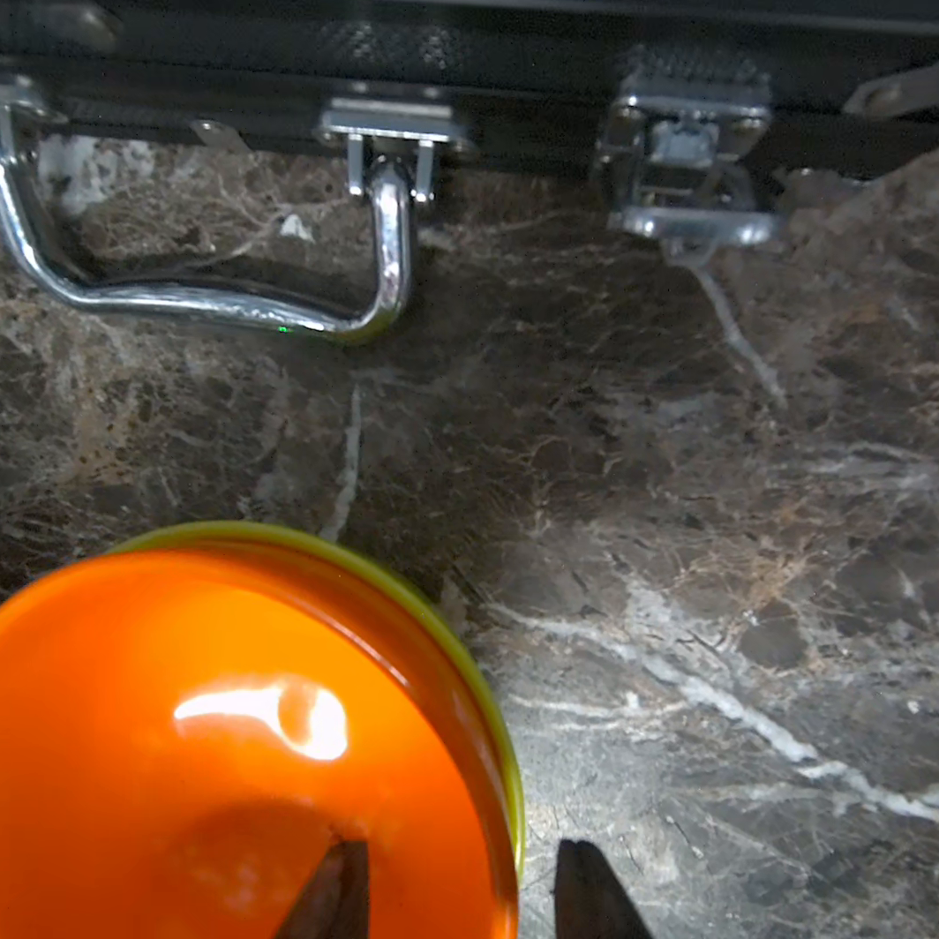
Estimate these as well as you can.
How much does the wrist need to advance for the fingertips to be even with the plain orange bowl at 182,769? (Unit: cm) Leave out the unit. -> 3.2
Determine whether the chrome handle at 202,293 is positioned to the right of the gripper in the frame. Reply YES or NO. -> NO
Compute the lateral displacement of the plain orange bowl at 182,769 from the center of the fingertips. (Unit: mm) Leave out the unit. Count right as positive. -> -61
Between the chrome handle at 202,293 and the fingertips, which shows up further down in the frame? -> the fingertips
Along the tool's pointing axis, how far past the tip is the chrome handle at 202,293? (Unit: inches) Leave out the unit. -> 3.8
